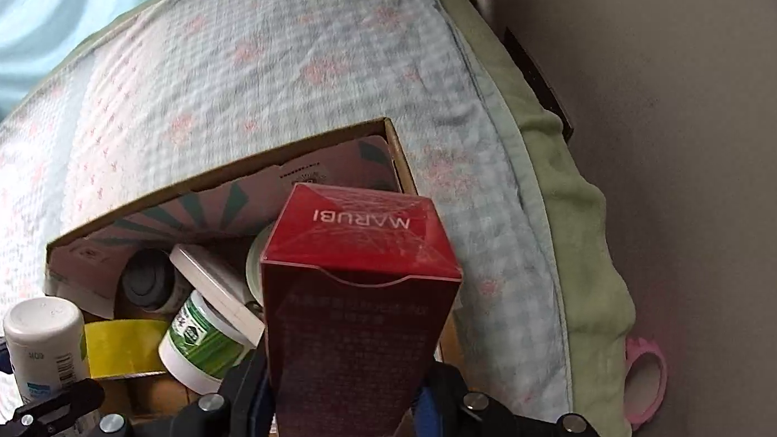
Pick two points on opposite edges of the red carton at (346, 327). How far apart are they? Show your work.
Actual size ≈ 4.1 cm
Edge pixels: (265, 319), (438, 338)
Apparent size = √((438 - 265)² + (338 - 319)²) = 174 px
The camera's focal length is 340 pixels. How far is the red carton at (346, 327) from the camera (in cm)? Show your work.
Depth = focal length × actual size / apparent size = 340 × 4.1 / 174 = 8.0 cm
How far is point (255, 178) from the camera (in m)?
0.205
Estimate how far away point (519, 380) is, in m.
0.216
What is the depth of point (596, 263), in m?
0.240
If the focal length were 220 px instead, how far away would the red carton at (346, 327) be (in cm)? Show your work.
Depth = focal length × actual size / apparent size = 220 × 4.1 / 174 = 5.2 cm
